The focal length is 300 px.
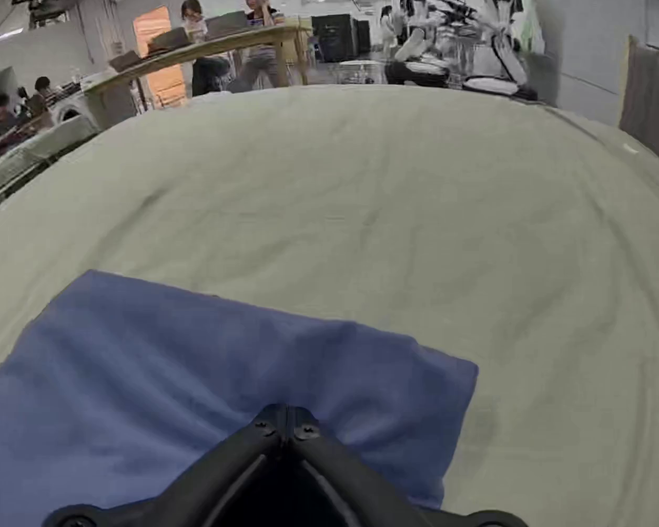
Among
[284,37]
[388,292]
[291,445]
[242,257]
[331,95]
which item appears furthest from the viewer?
[284,37]

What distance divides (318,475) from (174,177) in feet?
1.281

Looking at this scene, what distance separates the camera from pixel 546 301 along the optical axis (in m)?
0.174

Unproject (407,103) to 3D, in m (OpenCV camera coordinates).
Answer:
(0.184, -0.362, 0.610)

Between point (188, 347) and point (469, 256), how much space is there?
0.206 metres

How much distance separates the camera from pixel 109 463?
12.6cm

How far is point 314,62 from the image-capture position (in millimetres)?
6314

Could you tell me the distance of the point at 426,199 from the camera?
273mm

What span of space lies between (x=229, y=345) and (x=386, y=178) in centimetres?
23.1

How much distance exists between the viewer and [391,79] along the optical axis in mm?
3009

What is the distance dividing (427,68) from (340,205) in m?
3.522

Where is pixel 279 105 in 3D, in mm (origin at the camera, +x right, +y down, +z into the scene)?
(-111, -382, 653)

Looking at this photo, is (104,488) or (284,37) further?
(284,37)

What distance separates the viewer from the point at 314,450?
10.0 centimetres

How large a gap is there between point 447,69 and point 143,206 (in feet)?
12.645

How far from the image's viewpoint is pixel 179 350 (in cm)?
16.8

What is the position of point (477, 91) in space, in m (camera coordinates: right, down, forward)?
(1.353, -1.532, 2.213)

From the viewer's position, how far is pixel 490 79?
2.160 metres

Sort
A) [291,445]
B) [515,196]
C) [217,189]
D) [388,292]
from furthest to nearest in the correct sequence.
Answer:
[217,189] > [515,196] > [388,292] > [291,445]

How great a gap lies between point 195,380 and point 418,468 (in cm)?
14.0

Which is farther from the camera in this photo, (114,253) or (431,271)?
(114,253)

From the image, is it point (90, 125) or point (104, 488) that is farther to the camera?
point (90, 125)

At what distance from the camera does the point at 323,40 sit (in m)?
6.338
